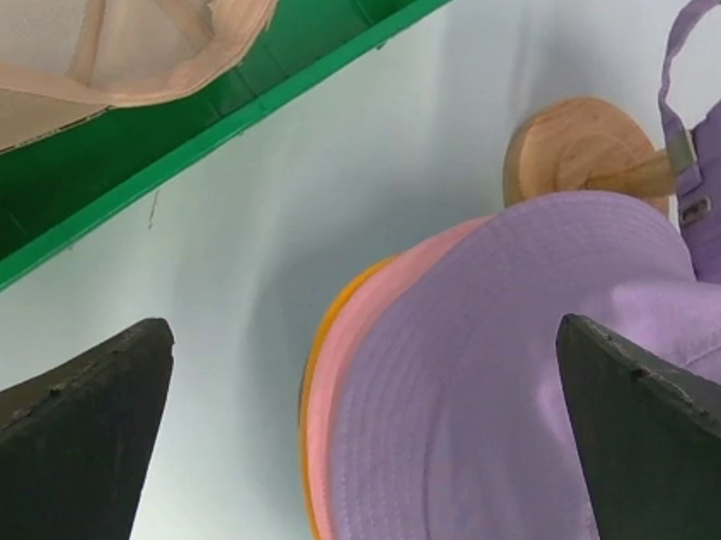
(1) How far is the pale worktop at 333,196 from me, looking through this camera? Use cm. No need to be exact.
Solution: Approx. 46 centimetres.
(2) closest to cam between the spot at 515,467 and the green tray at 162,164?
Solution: The spot at 515,467.
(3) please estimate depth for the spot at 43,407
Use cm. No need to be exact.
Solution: Approx. 9 centimetres.
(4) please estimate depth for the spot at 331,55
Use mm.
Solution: Approx. 400 millimetres.
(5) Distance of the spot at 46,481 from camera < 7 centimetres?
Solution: No.
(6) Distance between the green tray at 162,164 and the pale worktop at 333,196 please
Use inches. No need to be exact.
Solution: Approx. 5 inches.
